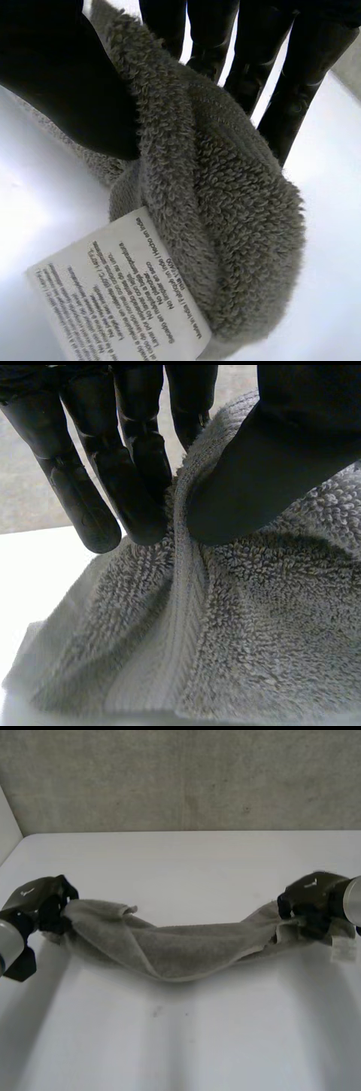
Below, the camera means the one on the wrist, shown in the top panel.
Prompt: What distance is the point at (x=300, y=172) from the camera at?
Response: From the viewpoint of this photo, the point at (x=300, y=172) is 44.9 centimetres away.

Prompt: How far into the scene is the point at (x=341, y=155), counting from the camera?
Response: The camera sees the point at (x=341, y=155) at a depth of 49.4 centimetres.

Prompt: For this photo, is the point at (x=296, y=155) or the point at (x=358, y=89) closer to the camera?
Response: Out of the point at (x=296, y=155) and the point at (x=358, y=89), closest to the camera is the point at (x=296, y=155).

